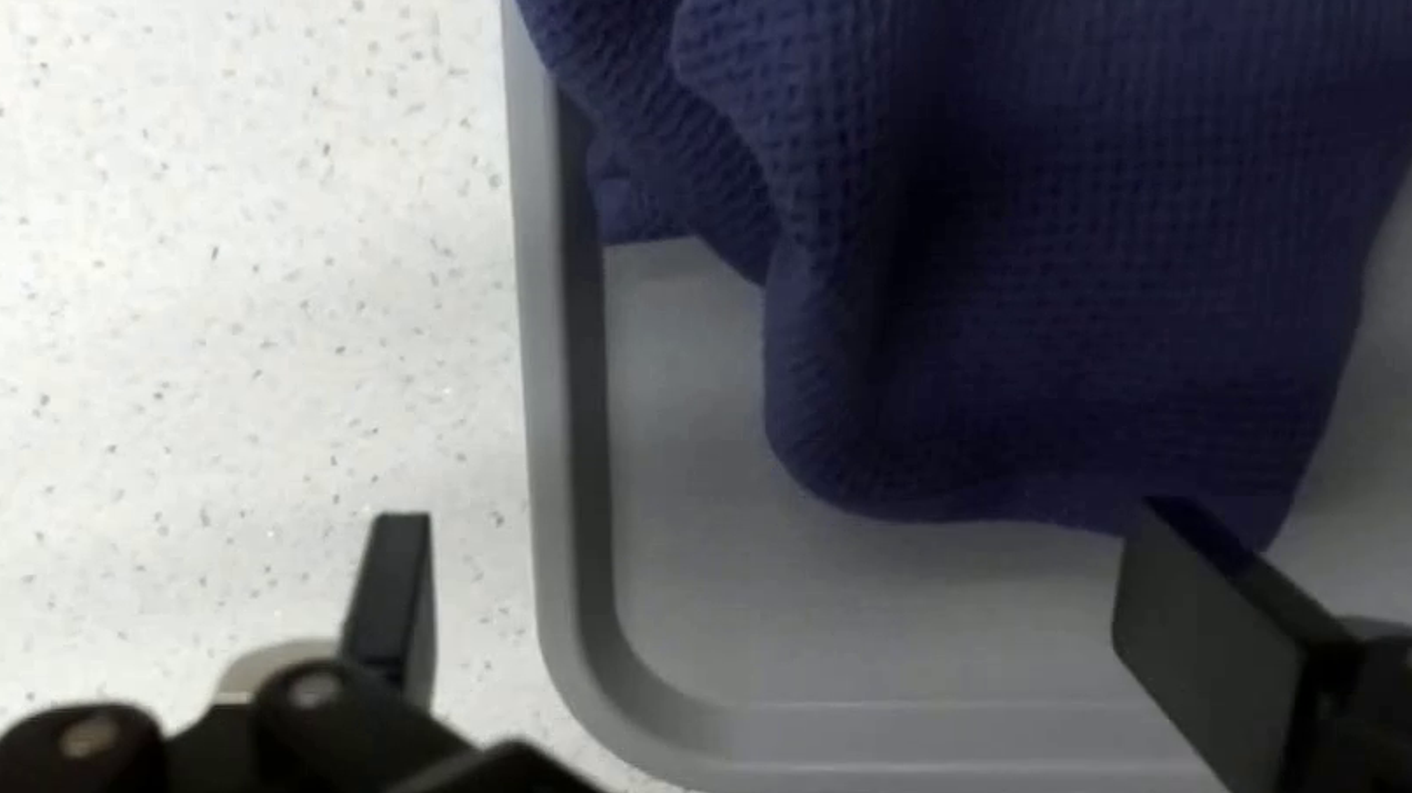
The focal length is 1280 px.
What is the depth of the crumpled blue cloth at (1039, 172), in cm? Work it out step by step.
Actual size ≈ 18.0 cm
Edge pixels: (588, 172), (1407, 172)
Size in the image = 1407 - 588 = 819 px
Distance from the camera = focal length · actual size / size in the image = 1280 · 18.0 / 819 = 28.1 cm
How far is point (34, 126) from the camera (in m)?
0.313
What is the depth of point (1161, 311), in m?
0.290
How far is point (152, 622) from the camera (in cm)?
36.4
